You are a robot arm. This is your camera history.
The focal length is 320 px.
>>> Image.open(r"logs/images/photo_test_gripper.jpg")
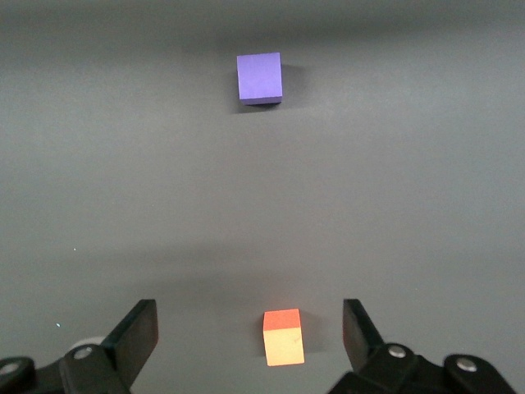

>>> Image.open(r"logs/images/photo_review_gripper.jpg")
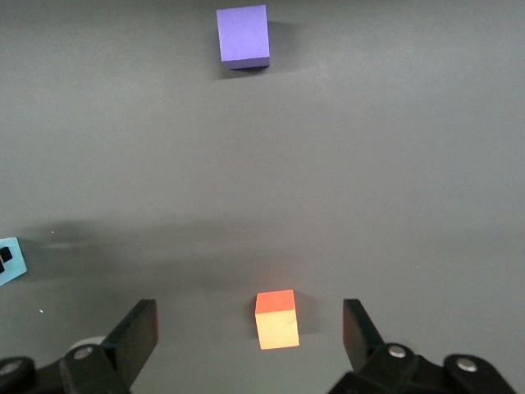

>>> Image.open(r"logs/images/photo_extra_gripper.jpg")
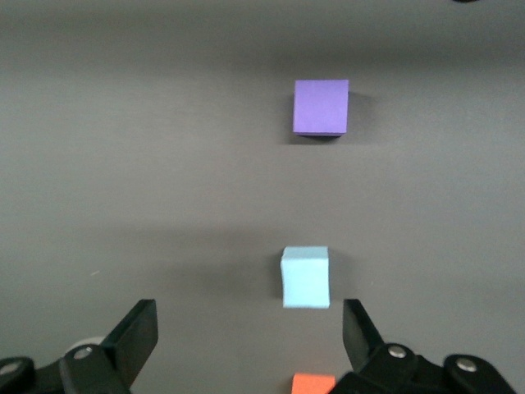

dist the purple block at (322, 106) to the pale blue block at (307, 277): 20.5 cm
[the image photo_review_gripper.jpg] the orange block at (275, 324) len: 8.5 cm
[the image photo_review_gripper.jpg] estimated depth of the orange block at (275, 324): 48.0 cm
